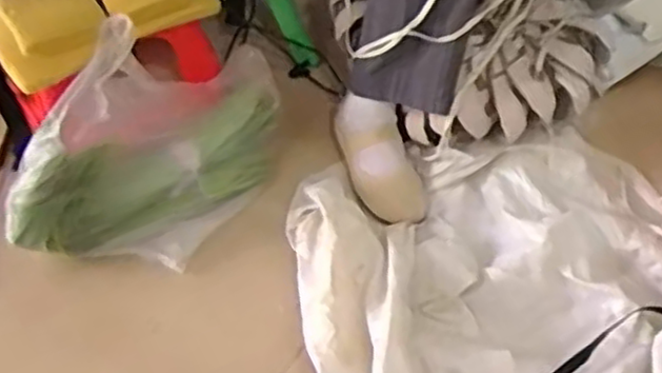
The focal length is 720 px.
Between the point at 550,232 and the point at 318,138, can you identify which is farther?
the point at 318,138

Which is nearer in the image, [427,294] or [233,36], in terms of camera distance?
[427,294]

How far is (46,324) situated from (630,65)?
101.8 cm

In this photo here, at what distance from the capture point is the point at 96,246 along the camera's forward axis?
1033mm

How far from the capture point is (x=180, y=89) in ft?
3.438

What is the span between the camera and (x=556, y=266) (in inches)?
37.82

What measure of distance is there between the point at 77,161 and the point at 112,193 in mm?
71

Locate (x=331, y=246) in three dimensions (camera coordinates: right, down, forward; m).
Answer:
(0.000, 0.076, 0.920)

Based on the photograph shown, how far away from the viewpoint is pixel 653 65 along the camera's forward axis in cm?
123.6

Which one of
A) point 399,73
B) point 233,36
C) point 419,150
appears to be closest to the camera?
point 399,73

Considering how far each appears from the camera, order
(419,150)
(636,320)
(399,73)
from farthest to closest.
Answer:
(419,150) > (399,73) > (636,320)

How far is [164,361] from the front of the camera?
3.111 feet

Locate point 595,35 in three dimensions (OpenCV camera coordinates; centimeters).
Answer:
(40.1, -22.9, 109.3)

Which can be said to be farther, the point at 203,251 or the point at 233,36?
the point at 233,36

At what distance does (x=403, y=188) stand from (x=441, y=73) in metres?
0.183

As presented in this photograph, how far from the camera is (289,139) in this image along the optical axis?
1.162 meters

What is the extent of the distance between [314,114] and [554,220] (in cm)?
44.4

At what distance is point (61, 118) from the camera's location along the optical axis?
95.3 centimetres

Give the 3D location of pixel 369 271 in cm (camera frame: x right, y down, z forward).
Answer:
(5.1, 11.0, 93.7)

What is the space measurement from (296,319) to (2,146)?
0.559m

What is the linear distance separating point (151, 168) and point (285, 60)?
14.24 inches

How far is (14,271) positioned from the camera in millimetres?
1033

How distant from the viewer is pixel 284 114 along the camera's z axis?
49.10 inches
